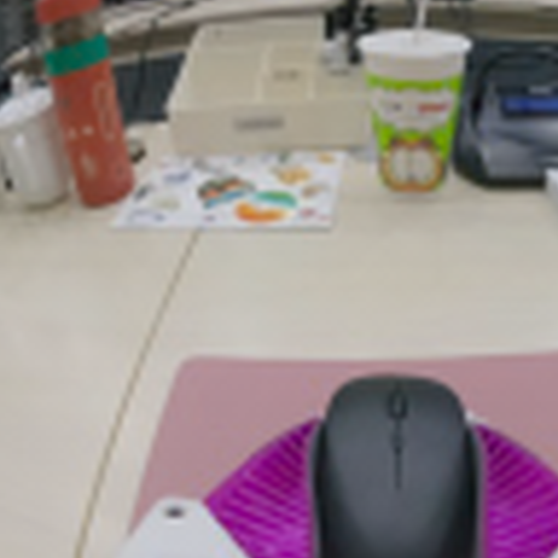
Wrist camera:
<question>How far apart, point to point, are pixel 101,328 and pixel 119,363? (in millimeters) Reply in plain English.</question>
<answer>Taking depth into account, pixel 101,328 and pixel 119,363 are 42 millimeters apart.</answer>
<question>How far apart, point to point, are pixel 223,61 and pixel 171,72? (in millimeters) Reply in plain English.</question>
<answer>Taking depth into account, pixel 223,61 and pixel 171,72 are 1324 millimeters apart.</answer>
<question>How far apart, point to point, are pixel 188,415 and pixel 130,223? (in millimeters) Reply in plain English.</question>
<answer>Taking depth into account, pixel 188,415 and pixel 130,223 are 235 millimeters apart.</answer>
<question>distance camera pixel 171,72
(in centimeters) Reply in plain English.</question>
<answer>The camera sees pixel 171,72 at a depth of 175 centimeters.</answer>
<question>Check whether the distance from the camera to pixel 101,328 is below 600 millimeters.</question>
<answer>yes</answer>
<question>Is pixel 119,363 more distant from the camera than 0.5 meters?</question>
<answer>no</answer>
